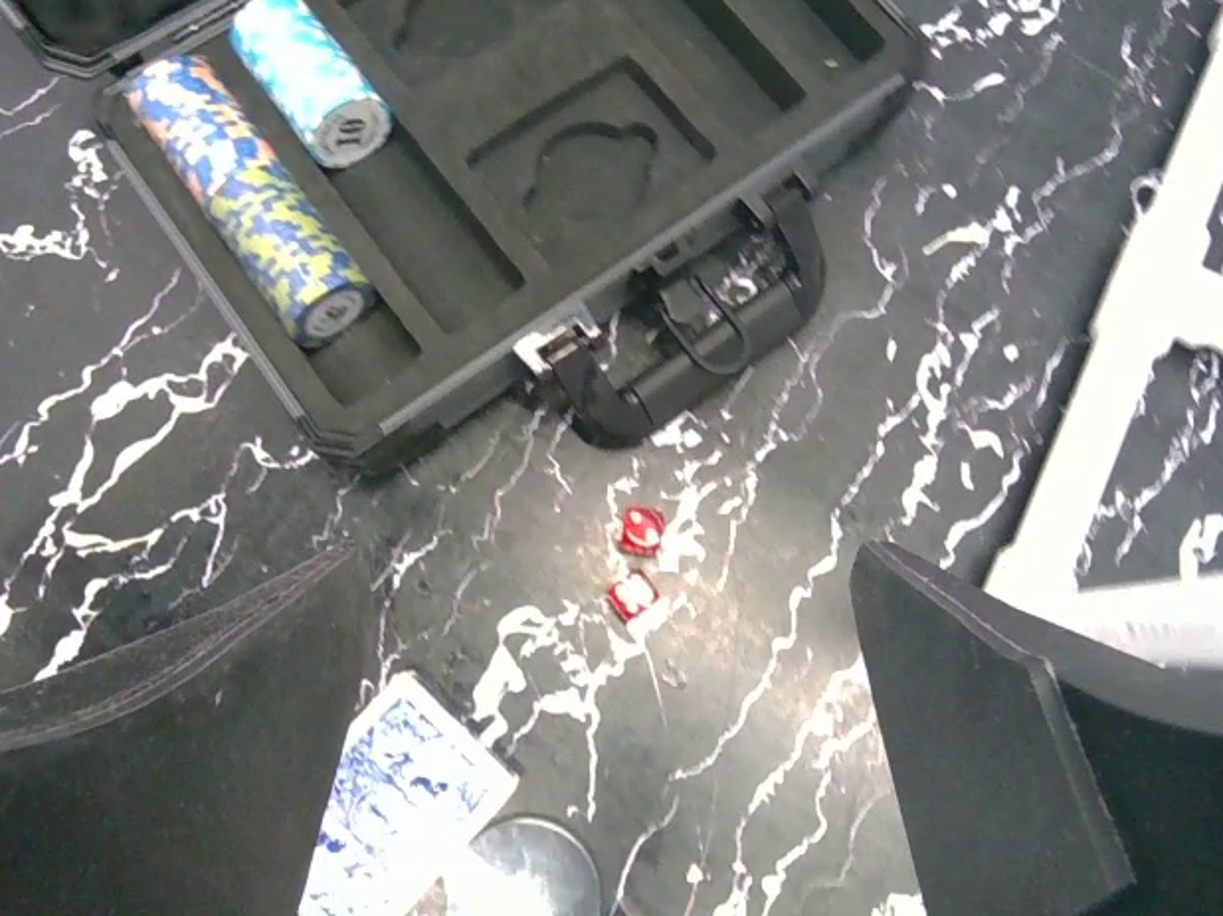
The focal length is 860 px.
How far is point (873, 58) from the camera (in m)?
0.394
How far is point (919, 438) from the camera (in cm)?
40.3
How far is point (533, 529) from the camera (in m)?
0.385
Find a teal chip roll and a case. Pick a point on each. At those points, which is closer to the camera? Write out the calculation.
Teal chip roll: at (329, 103), depth: about 35.7 cm
Case: at (632, 103), depth: about 39.3 cm
Compare the depths: 35.7 < 39.3
Closer: teal chip roll
